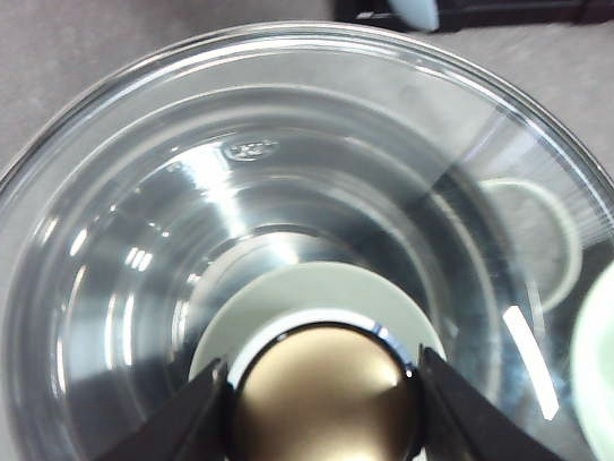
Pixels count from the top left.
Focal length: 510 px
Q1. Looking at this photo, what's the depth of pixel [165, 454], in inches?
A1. 3.0 in

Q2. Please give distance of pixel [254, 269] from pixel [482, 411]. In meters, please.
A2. 0.227 m

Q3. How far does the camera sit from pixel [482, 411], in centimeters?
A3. 8.5 cm

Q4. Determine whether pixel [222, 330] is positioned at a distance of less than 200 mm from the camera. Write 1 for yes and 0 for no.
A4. 1

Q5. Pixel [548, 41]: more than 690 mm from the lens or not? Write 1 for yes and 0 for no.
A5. 0

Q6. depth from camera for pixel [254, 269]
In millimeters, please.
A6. 303 mm

